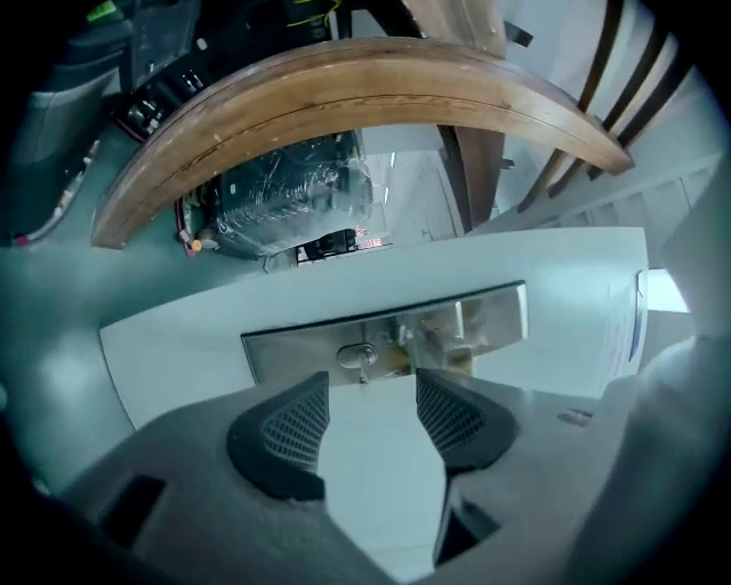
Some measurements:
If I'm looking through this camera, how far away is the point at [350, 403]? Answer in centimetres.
~16.7cm
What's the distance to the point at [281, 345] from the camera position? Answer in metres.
~0.158m
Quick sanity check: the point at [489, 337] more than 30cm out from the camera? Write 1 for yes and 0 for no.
0
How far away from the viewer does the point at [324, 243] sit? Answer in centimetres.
~268.6cm
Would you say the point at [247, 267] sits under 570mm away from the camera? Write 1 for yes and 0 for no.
0
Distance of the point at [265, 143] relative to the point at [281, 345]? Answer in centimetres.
~39.9cm
